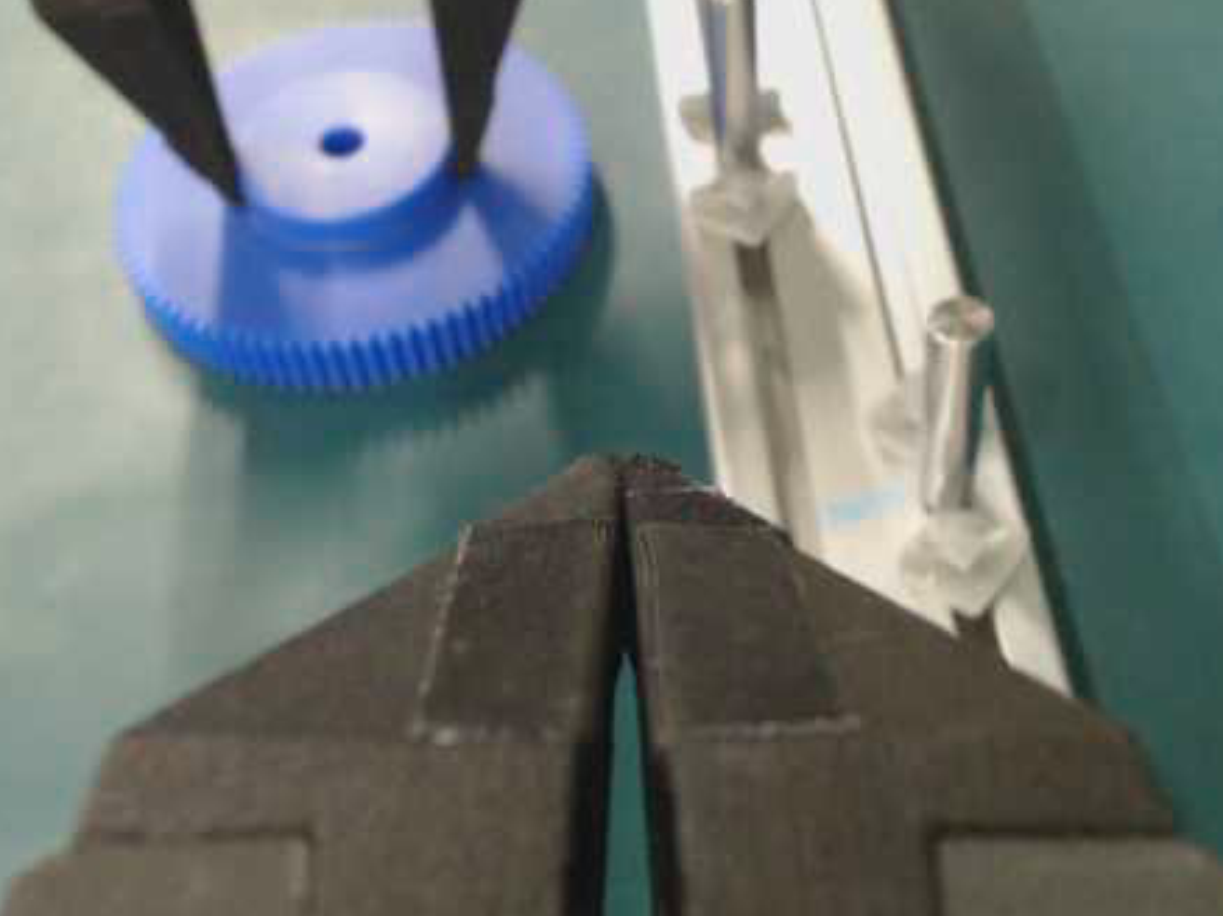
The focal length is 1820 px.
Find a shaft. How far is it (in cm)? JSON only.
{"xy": [953, 389], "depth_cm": 32.6}
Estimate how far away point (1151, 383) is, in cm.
40.4
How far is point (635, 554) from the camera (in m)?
0.137
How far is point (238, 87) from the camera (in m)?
0.470
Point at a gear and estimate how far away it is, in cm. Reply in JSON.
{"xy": [372, 305], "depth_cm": 42.0}
